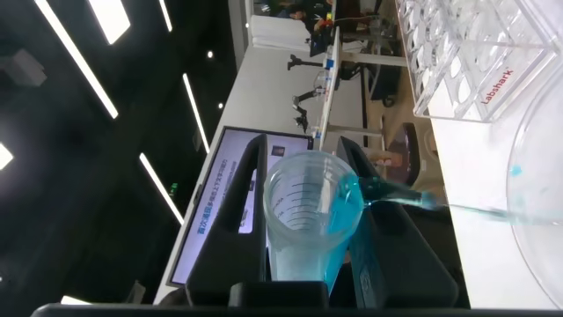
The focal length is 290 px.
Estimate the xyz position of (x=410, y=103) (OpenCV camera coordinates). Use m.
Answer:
(1.149, -0.464, 2.434)

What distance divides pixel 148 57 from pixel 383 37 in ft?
9.47

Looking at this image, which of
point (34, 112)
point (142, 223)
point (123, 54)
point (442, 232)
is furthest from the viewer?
point (142, 223)

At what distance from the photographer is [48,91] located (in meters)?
2.66

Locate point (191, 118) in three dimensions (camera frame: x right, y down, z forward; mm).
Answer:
(-1402, -640, 4659)

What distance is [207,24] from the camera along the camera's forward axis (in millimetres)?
4691

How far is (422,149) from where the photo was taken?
1112 mm

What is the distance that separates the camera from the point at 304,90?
412.9 centimetres

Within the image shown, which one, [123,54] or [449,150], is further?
[123,54]

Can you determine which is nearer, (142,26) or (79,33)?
(79,33)

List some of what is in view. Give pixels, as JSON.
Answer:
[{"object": "beaker", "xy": [537, 219]}]

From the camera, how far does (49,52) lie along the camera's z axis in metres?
2.62

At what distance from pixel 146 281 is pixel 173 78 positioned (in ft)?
9.89

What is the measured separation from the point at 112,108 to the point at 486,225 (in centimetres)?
375.0

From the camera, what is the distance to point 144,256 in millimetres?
4091

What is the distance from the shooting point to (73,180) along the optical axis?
3003mm

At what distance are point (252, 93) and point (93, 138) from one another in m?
2.08

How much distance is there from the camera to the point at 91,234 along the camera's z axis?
327.1 cm
